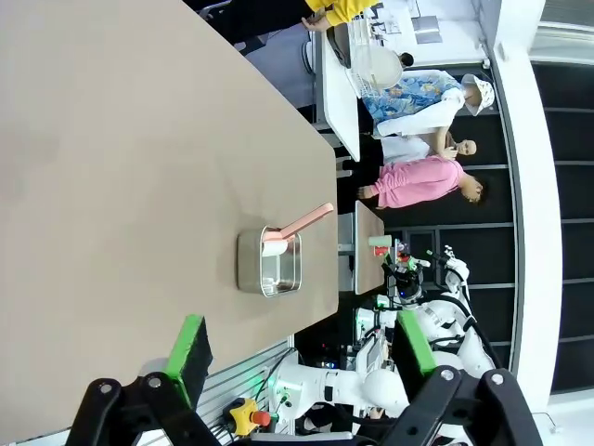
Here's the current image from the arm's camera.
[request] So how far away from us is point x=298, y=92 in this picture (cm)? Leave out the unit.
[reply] 298.0
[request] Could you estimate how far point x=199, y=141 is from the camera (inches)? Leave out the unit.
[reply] 19.5
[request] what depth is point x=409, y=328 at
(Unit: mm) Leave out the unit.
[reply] 128
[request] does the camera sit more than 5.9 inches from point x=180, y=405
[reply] nope
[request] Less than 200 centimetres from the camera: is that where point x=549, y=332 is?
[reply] nope
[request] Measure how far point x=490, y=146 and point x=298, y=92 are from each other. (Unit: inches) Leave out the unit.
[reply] 124.6
